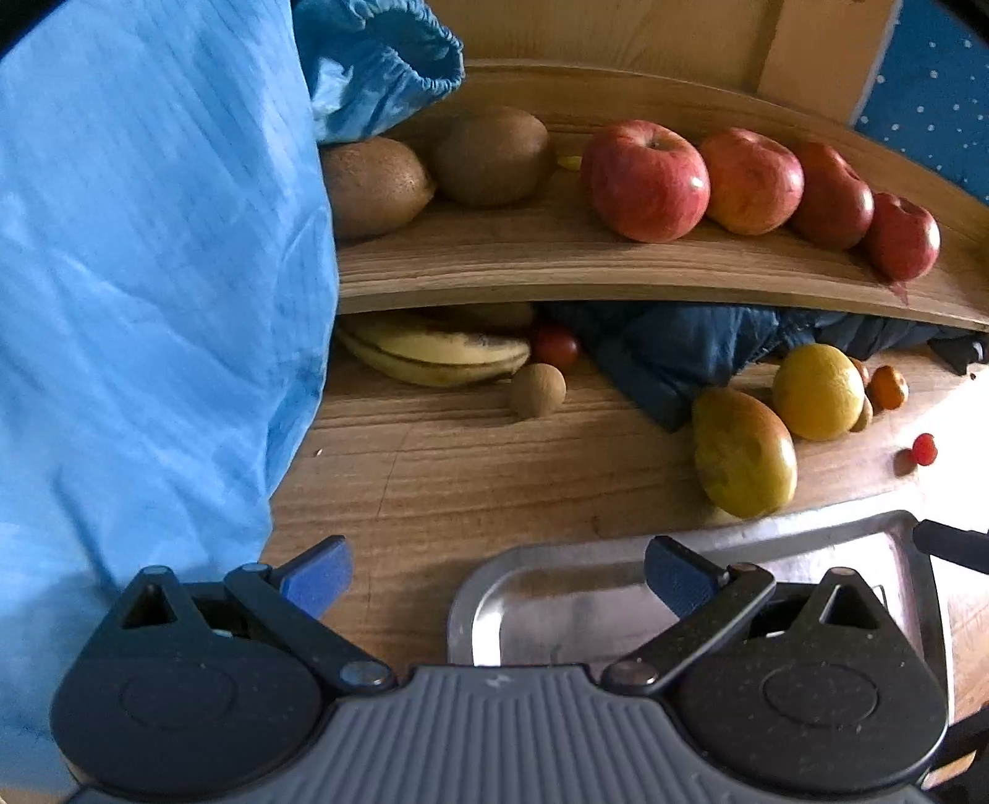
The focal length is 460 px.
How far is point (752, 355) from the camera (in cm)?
24.1
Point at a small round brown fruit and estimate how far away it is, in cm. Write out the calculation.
Pixel: (538, 390)
Edge pixels: (508, 394), (566, 387)
Apparent span = √((566 - 508)² + (394 - 387)²) = 58 px
True span ≈ 2.9 cm
Depth = focal length × true span / apparent span = 460 × 2.9 / 58 = 23.0 cm
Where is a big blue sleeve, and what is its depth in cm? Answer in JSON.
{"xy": [155, 279], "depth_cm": 11.8}
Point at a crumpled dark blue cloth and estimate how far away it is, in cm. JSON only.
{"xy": [680, 353], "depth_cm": 22.8}
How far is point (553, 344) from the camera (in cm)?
24.2
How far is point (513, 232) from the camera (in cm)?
21.1
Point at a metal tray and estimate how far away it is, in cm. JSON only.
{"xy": [557, 594], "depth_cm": 19.2}
